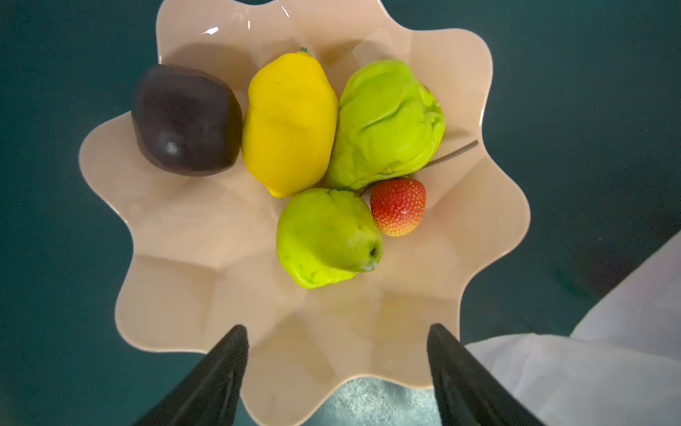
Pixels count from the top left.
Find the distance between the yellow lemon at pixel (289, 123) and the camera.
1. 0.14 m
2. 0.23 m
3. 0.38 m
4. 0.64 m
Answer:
1
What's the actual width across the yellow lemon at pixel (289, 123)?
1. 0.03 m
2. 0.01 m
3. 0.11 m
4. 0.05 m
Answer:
4
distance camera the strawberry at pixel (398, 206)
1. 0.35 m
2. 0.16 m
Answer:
2
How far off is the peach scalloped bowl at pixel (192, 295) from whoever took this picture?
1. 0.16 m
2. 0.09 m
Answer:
1
